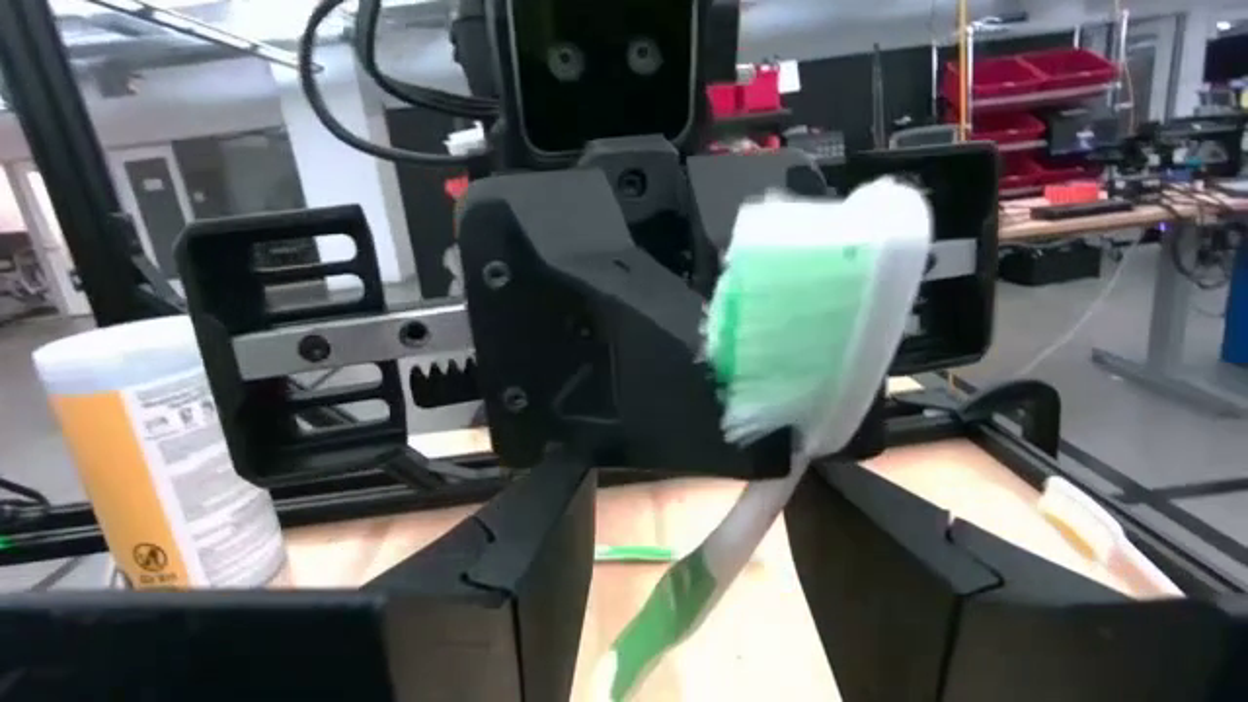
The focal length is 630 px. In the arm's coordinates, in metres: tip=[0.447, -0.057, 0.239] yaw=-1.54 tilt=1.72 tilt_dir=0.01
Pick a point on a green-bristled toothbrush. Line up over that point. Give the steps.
Green-bristled toothbrush: at (812, 303)
Where the gripper would land: (687, 458)
Offset right in the picture ~ 0.011 m
Offset up in the picture ~ -0.048 m, ignoring height (the point only appears above the landing spot because of the viewpoint)
Picture right, in the arm's axes = (cos(yaw), sin(yaw)) = (cos(-1.54), sin(-1.54)) = (0.031, -1.000)
Picture up, in the arm's axes = (-sin(yaw), cos(yaw)) = (1.000, 0.031)
Move = offset right * picture right + offset up * picture up = 0.011 * (0.031, -1.000) + (-0.048) * (1.000, 0.031) = (-0.048, -0.012) m
Goal = tip + move = (0.447, -0.057) + (-0.048, -0.012) = (0.399, -0.069) m
Distance to move = sqrt((-0.048)**2 + (-0.012)**2) = 0.049 m
Lined up before moving (within 0.02 m)? 0.049 >= 0.02, so no
